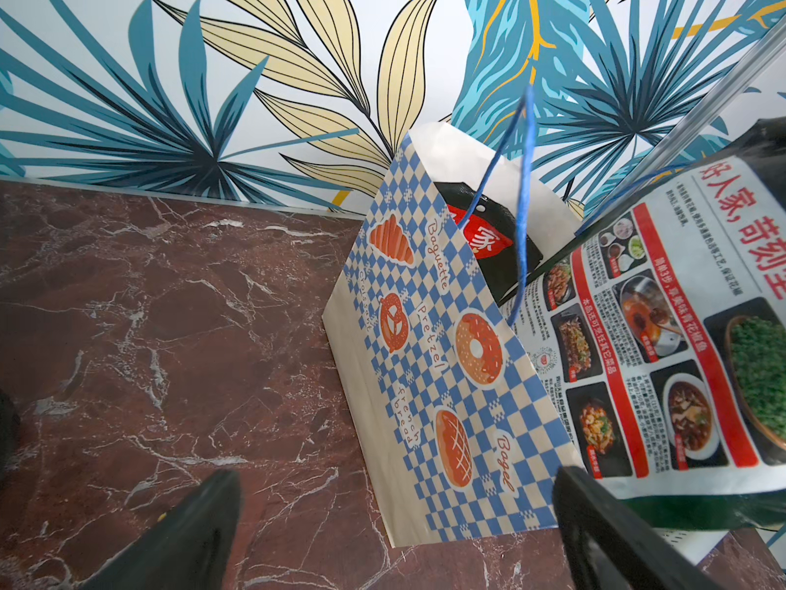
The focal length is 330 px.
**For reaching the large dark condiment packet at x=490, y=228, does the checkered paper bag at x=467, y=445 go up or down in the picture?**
up

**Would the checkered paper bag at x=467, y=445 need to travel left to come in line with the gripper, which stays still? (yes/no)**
yes

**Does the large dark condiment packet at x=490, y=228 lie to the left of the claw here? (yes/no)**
no

